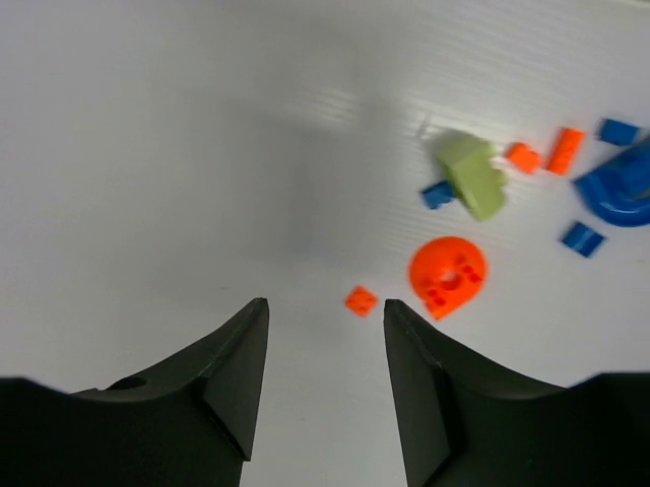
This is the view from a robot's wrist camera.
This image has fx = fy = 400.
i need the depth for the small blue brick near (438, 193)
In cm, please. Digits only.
22.3
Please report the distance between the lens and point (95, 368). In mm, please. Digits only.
296
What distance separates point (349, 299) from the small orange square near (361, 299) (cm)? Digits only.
0.7
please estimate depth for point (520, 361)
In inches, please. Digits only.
10.4
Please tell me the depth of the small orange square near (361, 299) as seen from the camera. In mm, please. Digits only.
256
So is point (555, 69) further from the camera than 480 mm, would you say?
no
